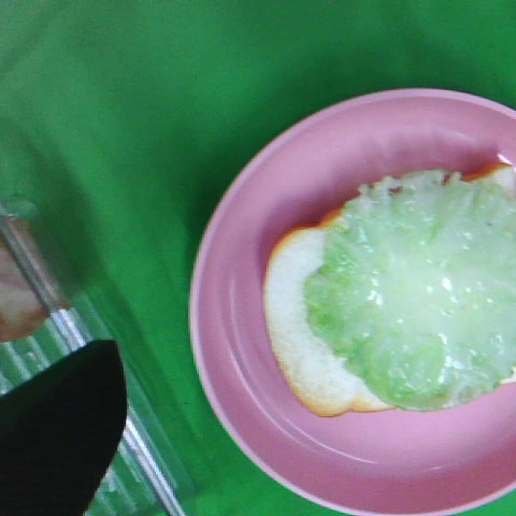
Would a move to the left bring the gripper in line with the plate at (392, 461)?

no

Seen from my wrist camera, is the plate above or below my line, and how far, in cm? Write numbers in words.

down fourteen centimetres

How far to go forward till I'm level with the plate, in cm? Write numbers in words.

twelve centimetres

